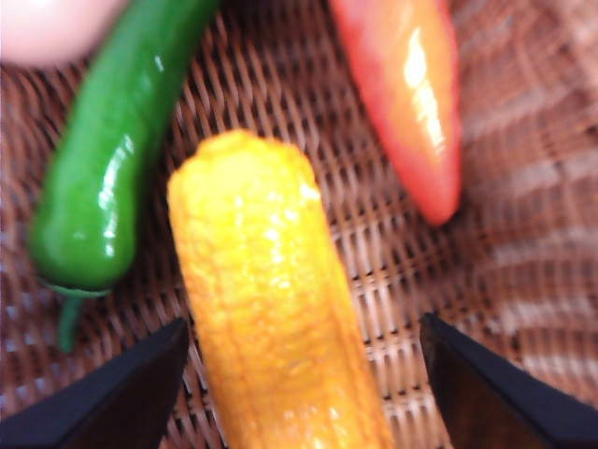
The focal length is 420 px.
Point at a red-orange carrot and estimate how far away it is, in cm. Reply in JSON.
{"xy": [406, 94], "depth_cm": 13.4}
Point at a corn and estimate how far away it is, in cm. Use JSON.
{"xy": [276, 309], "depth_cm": 11.0}
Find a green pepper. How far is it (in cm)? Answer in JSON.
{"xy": [112, 168], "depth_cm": 13.0}
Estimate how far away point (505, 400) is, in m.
0.079
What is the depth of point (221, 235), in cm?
11.1
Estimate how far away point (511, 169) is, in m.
0.133
